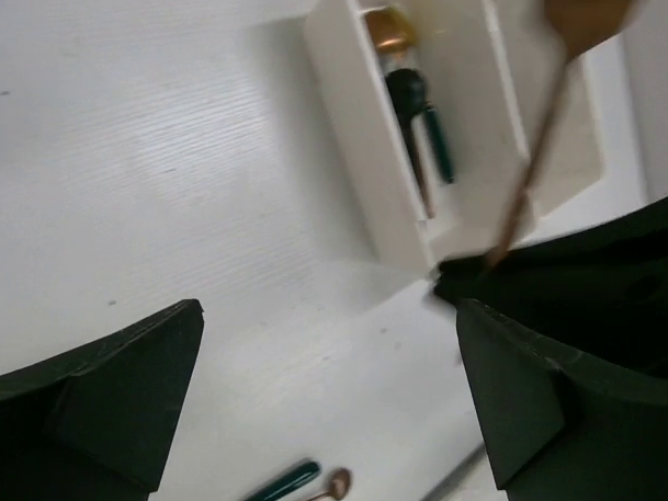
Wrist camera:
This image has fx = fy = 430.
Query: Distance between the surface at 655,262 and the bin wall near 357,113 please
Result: ~25.8 cm
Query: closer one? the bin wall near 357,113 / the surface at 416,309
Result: I'd say the bin wall near 357,113.
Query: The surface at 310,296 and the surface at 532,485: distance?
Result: Estimated: 31.4 cm.
